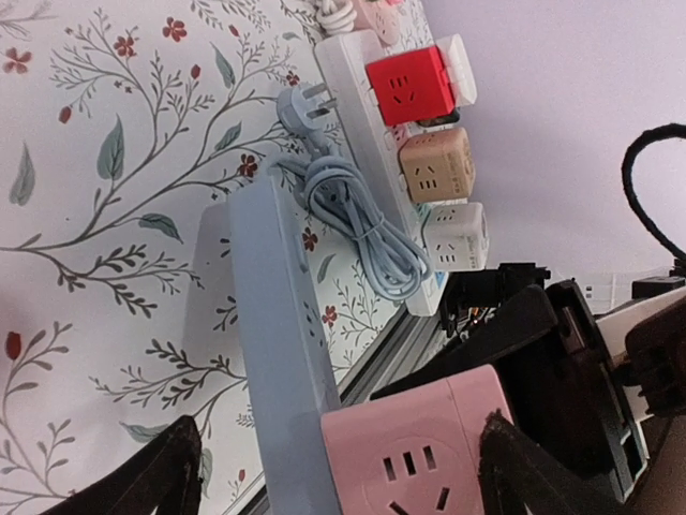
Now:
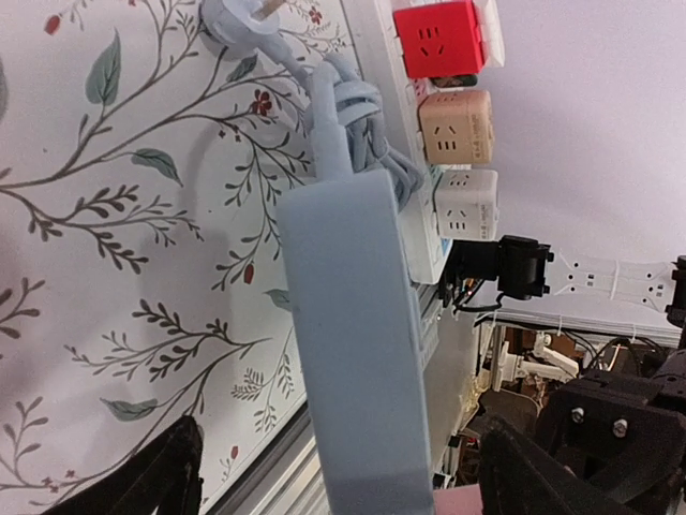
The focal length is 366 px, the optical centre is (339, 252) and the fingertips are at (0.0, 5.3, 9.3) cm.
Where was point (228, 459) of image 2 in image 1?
[236, 481]
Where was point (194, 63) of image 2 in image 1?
[186, 137]
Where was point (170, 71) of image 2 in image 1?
[166, 146]
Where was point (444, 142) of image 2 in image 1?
[425, 181]
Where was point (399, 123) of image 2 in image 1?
[380, 170]
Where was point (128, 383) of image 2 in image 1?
[143, 410]
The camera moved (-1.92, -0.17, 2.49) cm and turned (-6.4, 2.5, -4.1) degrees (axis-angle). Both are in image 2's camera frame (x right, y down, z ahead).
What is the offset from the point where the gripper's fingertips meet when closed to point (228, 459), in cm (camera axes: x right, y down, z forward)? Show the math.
Same point in image 1: (236, 481)
Lens distortion: too large to triangulate
Depth ~ 17.8 cm
Right of the camera ~ -6.3 cm
Down from the camera ~ 11.7 cm
Offset = (right, down, depth) - fingertips = (-6.3, 11.7, 17.8) - (0.0, 5.3, 9.3) = (-6.3, 6.4, 8.5) cm
Would the fingertips close on that exact spot? no
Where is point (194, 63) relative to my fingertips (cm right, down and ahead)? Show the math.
Same point in image 1: (186, 137)
Lens distortion: too large to triangulate
Depth ~ 14.2 cm
Right of the camera ~ -6.6 cm
Down from the camera ~ -8.5 cm
Offset = (right, down, depth) - fingertips = (-6.6, -8.5, 14.2) - (0.0, 5.3, 9.3) = (-6.6, -13.8, 4.9) cm
Would the fingertips close on that exact spot? no
